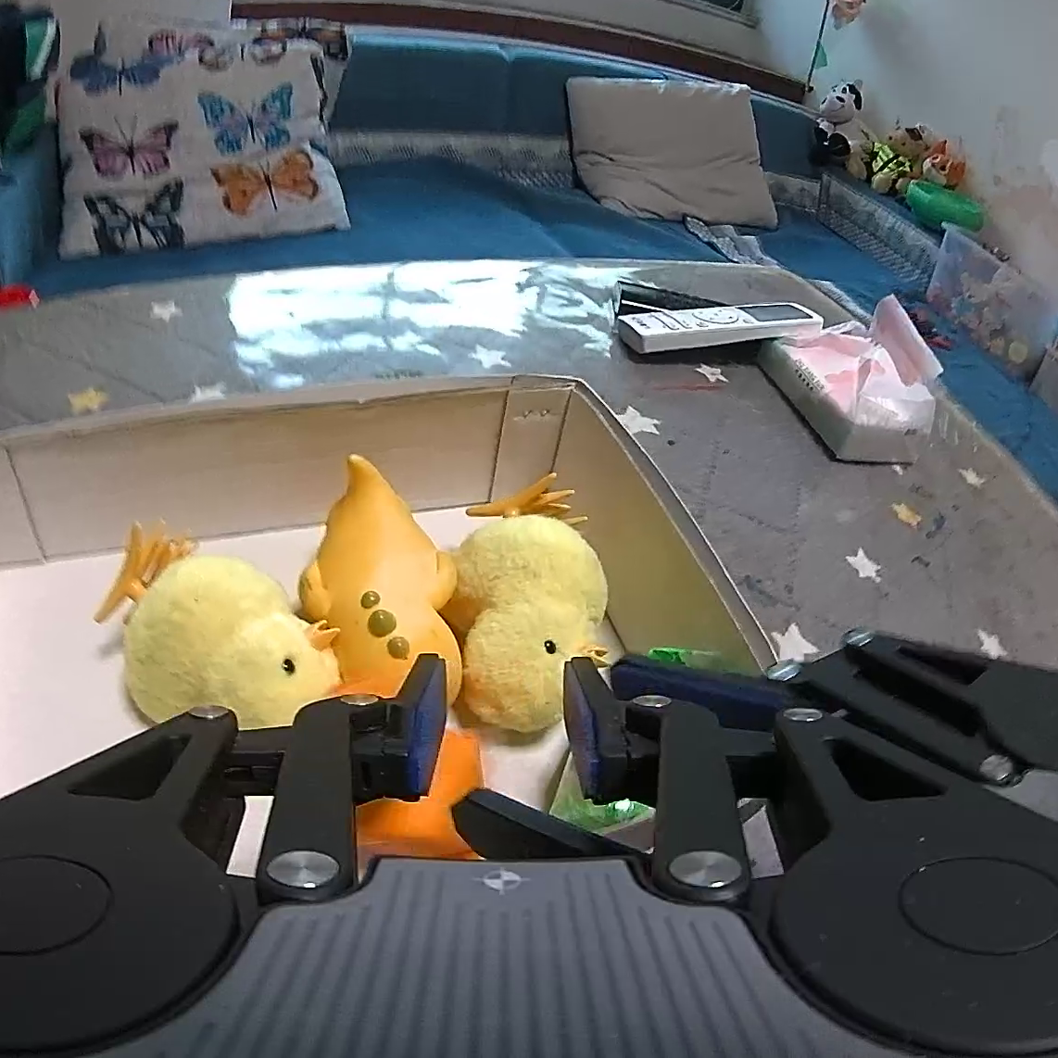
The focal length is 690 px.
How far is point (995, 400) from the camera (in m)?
1.27
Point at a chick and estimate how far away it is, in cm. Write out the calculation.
Position in the image: (518, 646)
Edges: (482, 720), (566, 601)
Size in the image = √((566 − 482)² + (720 − 601)²) = 146 px
True size ≈ 5.0 cm
Distance = focal length × true size ÷ size in the image = 690 × 5.0 ÷ 146 = 23.6 cm
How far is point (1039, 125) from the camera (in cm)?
132.1
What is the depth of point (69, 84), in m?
1.05
